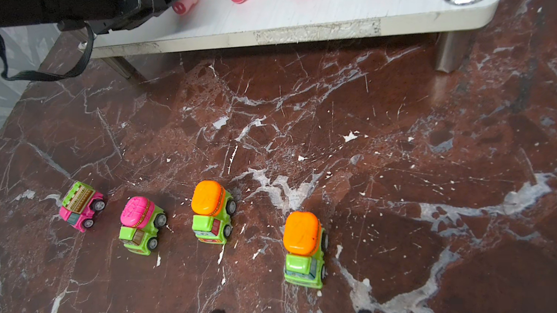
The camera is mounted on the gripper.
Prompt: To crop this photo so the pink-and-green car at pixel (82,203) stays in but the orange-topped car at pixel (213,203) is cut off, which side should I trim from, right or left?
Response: right

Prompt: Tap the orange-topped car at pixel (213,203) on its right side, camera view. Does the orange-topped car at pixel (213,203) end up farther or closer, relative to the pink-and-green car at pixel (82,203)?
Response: closer

